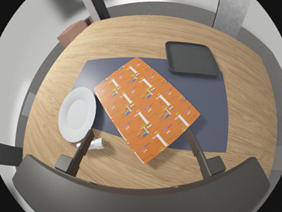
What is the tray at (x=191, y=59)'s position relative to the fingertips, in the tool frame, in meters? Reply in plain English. Estimate: 0.132 m to the right, 0.071 m up and 0.185 m forward.
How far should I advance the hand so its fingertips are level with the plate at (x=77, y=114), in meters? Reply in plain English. That'd be 0.113 m.
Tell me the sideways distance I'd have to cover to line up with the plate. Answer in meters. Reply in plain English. Looks like 0.164 m to the left.
